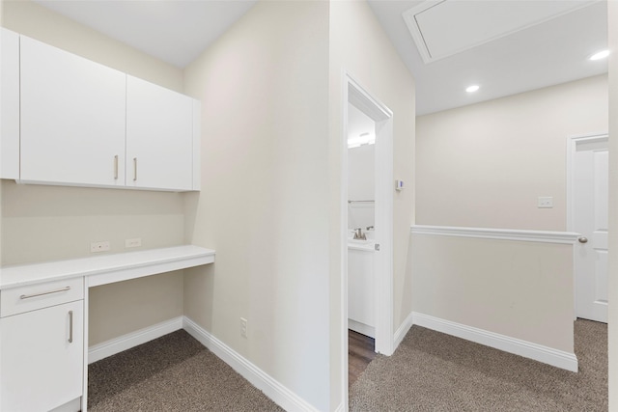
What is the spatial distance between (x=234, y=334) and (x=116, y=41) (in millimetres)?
2586

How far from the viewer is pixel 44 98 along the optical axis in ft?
5.03

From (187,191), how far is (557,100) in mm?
4205

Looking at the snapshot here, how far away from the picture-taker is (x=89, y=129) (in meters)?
1.69

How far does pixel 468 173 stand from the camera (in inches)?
135

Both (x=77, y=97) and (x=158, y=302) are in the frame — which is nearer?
(x=77, y=97)

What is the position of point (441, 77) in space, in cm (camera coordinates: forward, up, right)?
(266, 141, 146)

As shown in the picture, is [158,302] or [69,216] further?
[158,302]

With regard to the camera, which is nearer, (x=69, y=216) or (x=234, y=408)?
(x=234, y=408)

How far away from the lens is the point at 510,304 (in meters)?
2.08

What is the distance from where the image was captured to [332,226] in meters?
1.34

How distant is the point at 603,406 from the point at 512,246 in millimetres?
1069

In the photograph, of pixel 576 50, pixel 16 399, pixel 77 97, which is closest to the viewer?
pixel 16 399

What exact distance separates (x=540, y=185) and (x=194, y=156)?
3.89 meters

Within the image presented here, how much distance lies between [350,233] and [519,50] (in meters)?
2.45

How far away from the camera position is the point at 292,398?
1.45 meters

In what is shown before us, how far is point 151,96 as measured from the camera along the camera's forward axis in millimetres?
1965

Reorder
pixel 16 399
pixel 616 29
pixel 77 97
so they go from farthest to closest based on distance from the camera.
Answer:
pixel 77 97 → pixel 16 399 → pixel 616 29

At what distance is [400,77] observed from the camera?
7.48 ft

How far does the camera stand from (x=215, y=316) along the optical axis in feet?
6.66

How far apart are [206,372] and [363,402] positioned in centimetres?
113

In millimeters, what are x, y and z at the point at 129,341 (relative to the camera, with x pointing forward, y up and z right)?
(2088, -1165, -1544)

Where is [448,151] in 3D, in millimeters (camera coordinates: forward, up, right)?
(3590, 801, 2068)
